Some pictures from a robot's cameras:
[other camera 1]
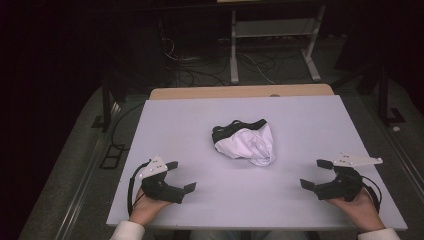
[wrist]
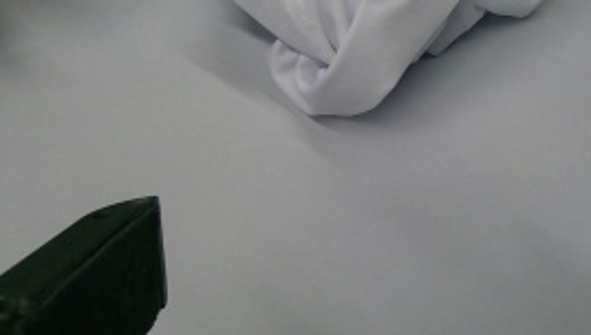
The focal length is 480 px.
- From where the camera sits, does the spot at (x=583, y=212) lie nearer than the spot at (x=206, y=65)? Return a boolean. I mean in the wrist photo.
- True
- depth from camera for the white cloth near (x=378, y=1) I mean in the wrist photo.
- About 193 mm
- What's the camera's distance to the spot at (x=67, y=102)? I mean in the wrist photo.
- About 282 mm
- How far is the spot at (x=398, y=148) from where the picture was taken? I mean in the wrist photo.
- About 201 mm
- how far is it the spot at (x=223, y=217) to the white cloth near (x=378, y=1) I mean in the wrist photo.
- About 108 mm
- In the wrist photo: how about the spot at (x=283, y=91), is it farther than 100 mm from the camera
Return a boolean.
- True
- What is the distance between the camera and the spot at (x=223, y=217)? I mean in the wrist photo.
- About 198 mm
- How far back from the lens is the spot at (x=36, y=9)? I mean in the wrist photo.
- About 374 mm
